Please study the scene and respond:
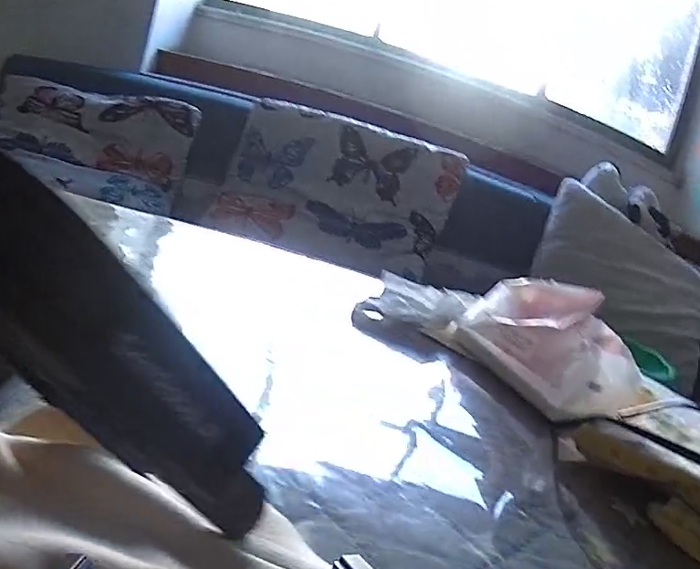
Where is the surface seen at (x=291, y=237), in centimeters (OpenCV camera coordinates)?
(-15.2, -12.3, 179.4)

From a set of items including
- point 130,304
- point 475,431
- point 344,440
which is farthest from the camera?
point 475,431

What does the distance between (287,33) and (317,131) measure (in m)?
0.884

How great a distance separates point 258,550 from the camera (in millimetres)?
186

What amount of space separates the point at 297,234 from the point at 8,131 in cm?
86.0

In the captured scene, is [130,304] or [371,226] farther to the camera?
[371,226]

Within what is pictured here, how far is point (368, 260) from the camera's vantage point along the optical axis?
181.5 centimetres

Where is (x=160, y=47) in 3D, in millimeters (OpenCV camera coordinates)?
(-597, -815, 2137)

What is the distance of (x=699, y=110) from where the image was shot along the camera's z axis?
2.624 meters

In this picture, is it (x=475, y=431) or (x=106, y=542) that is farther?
(x=475, y=431)

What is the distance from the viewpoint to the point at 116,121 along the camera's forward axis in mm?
1762

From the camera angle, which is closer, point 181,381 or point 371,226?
point 181,381

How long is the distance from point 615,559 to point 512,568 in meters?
0.072

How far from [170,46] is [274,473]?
2.285m

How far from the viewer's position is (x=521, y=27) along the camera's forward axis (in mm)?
2678

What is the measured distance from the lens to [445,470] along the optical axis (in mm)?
321

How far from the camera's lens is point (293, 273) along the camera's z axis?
21.53 inches

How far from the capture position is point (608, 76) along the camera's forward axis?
107.20 inches

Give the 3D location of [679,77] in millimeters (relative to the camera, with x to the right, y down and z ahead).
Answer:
(1509, -972, 2717)

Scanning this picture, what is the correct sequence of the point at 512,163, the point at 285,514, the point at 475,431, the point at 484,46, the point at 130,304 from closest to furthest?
the point at 130,304, the point at 285,514, the point at 475,431, the point at 512,163, the point at 484,46

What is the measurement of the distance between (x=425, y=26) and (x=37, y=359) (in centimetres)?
281.6

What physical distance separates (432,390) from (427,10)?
8.426 feet

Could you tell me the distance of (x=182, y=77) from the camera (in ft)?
7.081
